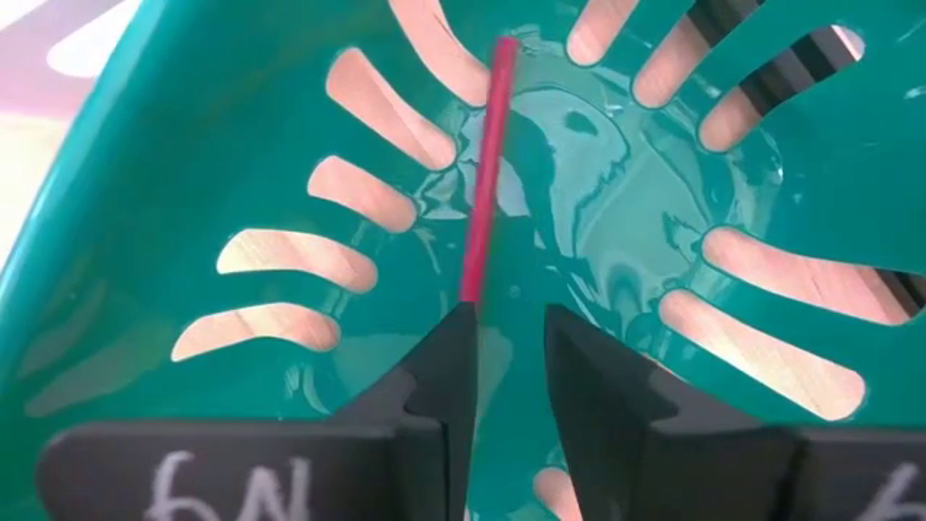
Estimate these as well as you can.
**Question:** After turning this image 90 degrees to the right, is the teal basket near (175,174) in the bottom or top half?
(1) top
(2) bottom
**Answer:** 1

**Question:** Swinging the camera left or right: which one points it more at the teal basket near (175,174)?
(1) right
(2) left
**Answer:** 2

